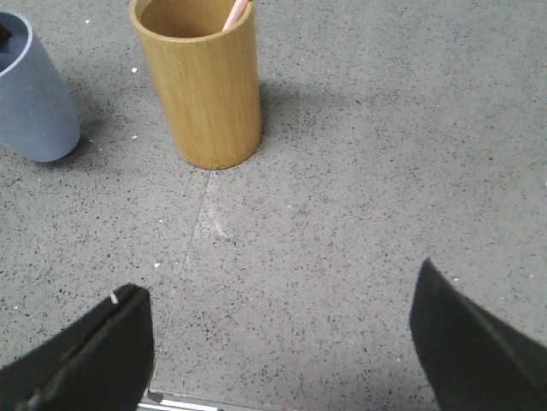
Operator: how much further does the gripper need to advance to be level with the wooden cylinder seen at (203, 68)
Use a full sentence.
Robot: Projected onto the approach axis, the distance from the fingertips to the wooden cylinder seen at (203, 68) comes to 0.190 metres.
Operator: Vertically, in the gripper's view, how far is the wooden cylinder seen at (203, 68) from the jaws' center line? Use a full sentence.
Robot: To bring the jaws onto the wooden cylinder seen at (203, 68) vertically in the wrist view, the gripper should travel 0.052 metres up.
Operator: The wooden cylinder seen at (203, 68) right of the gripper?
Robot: No.
